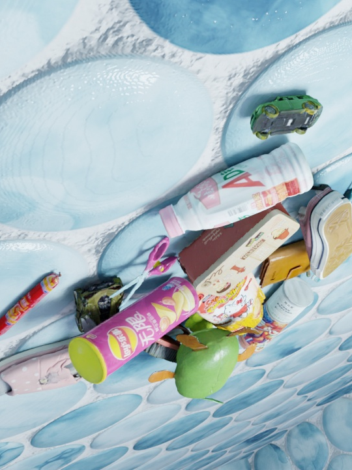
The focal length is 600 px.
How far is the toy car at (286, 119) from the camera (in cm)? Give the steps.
Edge pixels: (250, 121), (322, 110)
Physical size across the view ~ 8.4 cm
Size in pixels = sqrt((322 - 250)**2 + (121 - 110)**2) = 73 px
Depth = focal length * physical size / size in pixels = 600 * 8.4 / 73 = 69.0 cm
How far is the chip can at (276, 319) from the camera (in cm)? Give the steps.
Edge pixels: (238, 359), (311, 288)
Physical size across the view ~ 21.8 cm
Size in pixels = sqrt((311 - 238)**2 + (359 - 288)**2) = 102 px
Depth = focal length * physical size / size in pixels = 600 * 21.8 / 102 = 128.2 cm
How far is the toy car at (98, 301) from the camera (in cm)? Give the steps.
Edge pixels: (119, 278), (80, 332)
Physical size across the view ~ 10.0 cm
Size in pixels = sqrt((119 - 80)**2 + (332 - 278)**2) = 67 px
Depth = focal length * physical size / size in pixels = 600 * 10.0 / 67 = 89.6 cm
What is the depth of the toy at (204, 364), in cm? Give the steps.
Edge pixels: (148, 380), (261, 332)
Physical size across the view ~ 22.7 cm
Size in pixels = sqrt((261 - 148)**2 + (380 - 332)**2) = 123 px
Depth = focal length * physical size / size in pixels = 600 * 22.7 / 123 = 110.7 cm
